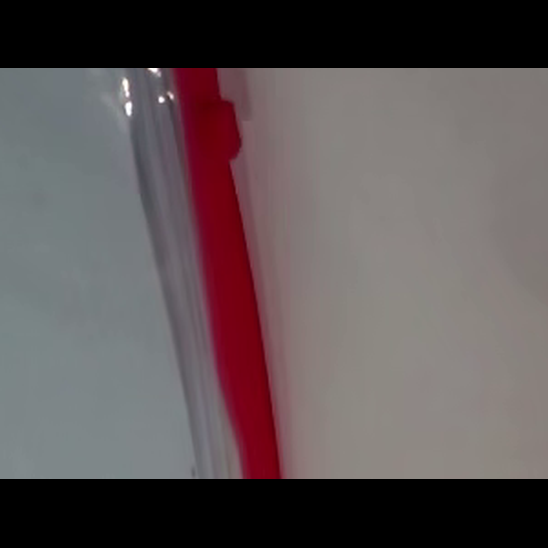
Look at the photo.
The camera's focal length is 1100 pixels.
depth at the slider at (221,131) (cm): 22.4
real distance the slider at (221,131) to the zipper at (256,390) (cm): 6.6
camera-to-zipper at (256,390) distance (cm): 25.8
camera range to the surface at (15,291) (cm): 27.1
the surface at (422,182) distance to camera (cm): 21.5
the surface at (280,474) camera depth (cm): 27.2
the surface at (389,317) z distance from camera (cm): 23.3
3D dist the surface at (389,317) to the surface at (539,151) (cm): 4.8
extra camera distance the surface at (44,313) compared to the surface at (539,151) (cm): 6.7
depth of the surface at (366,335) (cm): 23.7
